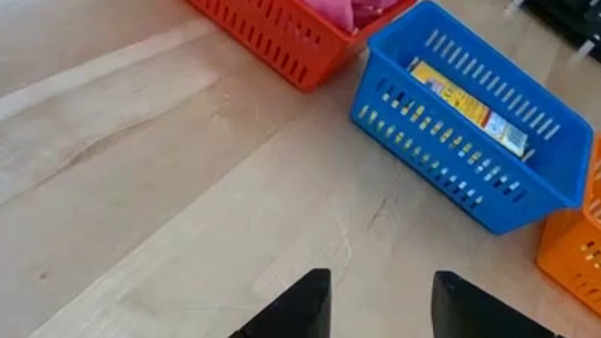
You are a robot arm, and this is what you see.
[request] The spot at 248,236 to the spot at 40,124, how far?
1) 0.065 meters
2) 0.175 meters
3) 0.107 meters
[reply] 3)
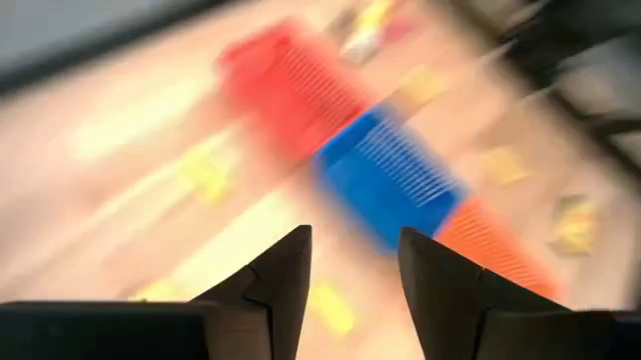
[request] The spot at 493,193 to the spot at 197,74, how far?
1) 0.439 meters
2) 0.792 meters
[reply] 1)
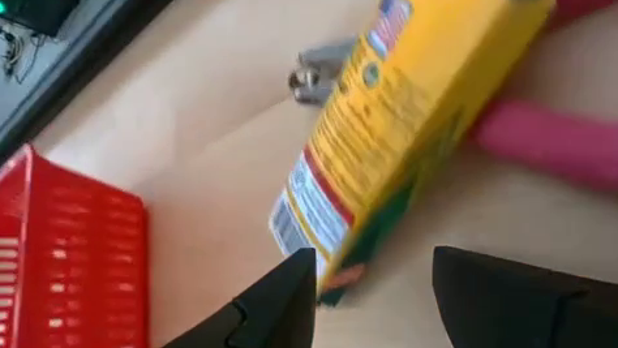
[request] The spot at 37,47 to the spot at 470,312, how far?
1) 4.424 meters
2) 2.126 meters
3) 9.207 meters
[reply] 1)
